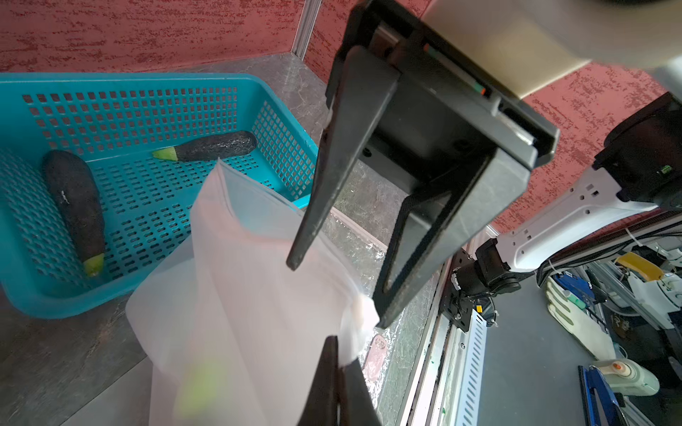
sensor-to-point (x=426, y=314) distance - 47.3 cm.
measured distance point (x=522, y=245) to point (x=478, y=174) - 37.9 cm.
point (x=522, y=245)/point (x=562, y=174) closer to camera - Point (x=522, y=245).
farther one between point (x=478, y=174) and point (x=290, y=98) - Point (x=290, y=98).
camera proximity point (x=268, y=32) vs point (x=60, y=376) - Point (x=60, y=376).
